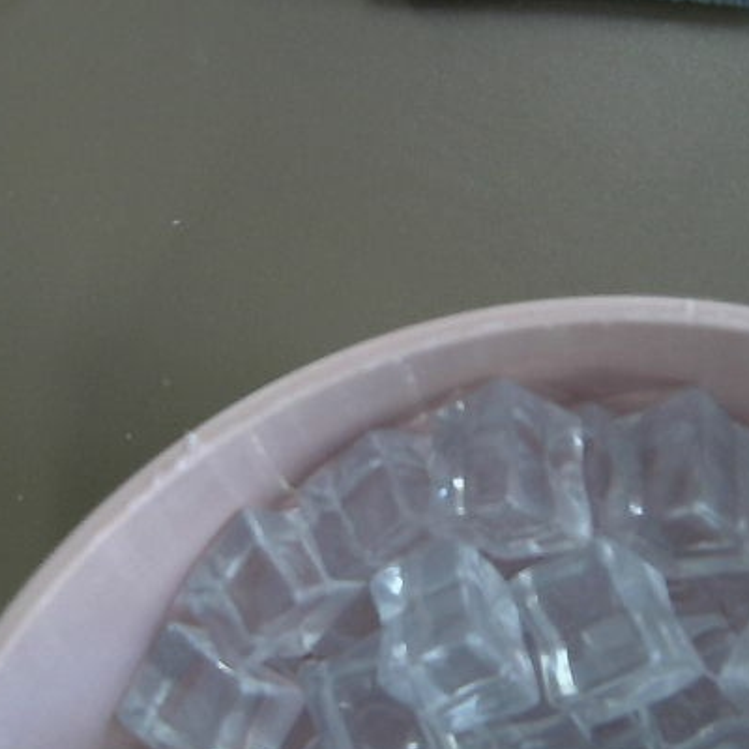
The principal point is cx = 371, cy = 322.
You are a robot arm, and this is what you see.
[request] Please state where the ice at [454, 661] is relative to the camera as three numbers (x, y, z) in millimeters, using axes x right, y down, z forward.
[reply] 14, 57, 146
